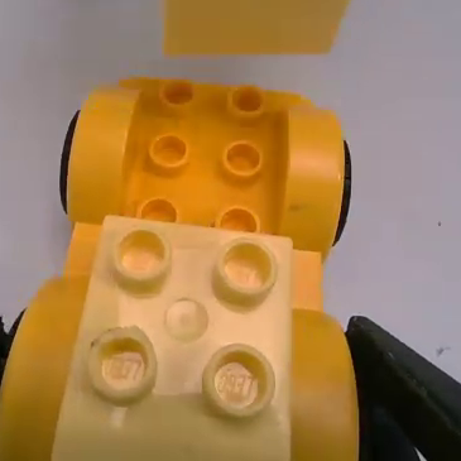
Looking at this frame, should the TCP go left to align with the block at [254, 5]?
no
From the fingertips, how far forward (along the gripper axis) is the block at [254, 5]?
Around 0.016 m to go.
